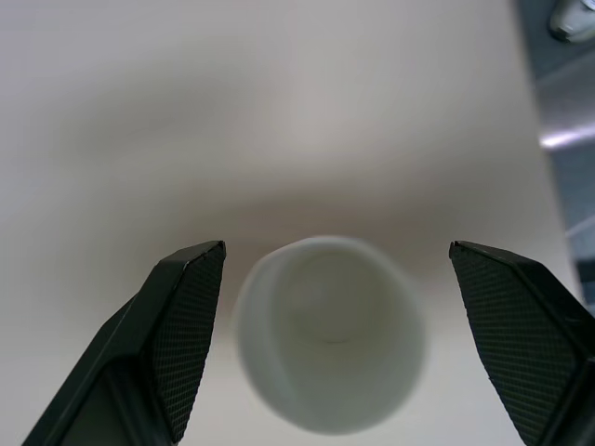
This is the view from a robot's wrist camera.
Which one's further back, pixel x=162, y=325 or pixel x=200, y=249?
(a) pixel x=162, y=325 (b) pixel x=200, y=249
Answer: b
How much distance separates the camera from pixel x=194, y=382?
(a) 8 cm (b) 5 cm
Answer: a
What's the depth of pixel x=535, y=384 in this frame?
(a) 4 cm (b) 7 cm (c) 2 cm (d) 11 cm
Answer: b
